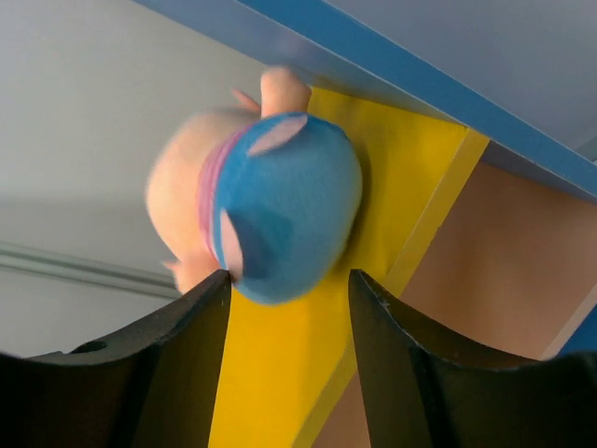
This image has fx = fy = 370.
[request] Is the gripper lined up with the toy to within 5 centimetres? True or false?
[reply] True.
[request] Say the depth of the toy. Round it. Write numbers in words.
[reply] Fifteen centimetres.
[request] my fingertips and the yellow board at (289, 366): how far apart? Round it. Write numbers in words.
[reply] Eight centimetres.
